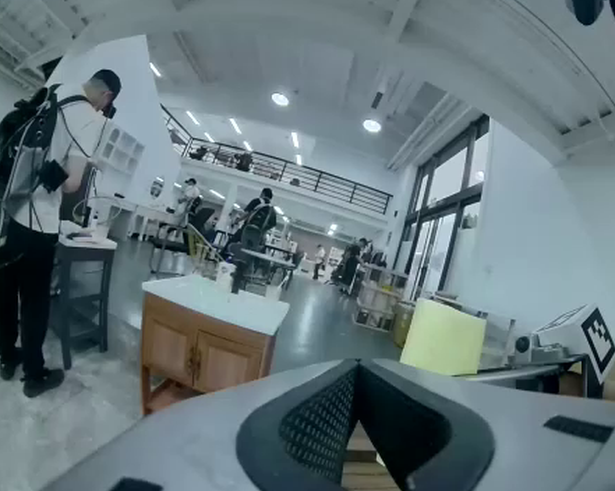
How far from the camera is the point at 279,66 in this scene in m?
4.395

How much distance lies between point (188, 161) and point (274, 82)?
3530 millimetres

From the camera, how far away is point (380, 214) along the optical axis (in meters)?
6.361

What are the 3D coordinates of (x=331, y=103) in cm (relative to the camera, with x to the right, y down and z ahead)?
(50.5, -389.0, 523.7)

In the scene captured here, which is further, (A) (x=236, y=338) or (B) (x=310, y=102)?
(B) (x=310, y=102)

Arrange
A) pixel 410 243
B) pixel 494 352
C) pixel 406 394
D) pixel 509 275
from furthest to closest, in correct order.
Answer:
pixel 410 243 → pixel 509 275 → pixel 494 352 → pixel 406 394

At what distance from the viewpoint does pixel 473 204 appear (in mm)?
2981

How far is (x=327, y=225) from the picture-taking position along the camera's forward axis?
650.9cm

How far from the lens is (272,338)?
32.50 inches

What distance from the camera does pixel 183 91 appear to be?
499.2 centimetres

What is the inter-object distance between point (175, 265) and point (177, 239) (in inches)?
34.94

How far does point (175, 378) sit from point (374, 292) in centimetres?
255.8

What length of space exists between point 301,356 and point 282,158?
656.8 centimetres

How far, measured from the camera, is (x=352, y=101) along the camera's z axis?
16.316 feet

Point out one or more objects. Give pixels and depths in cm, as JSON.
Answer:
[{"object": "cabinet", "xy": [197, 352], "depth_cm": 80.4}]

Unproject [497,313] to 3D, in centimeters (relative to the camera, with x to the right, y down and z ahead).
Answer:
(199.0, 72.0, 161.8)

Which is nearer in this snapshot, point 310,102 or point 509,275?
point 509,275

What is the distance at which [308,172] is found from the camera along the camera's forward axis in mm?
6749
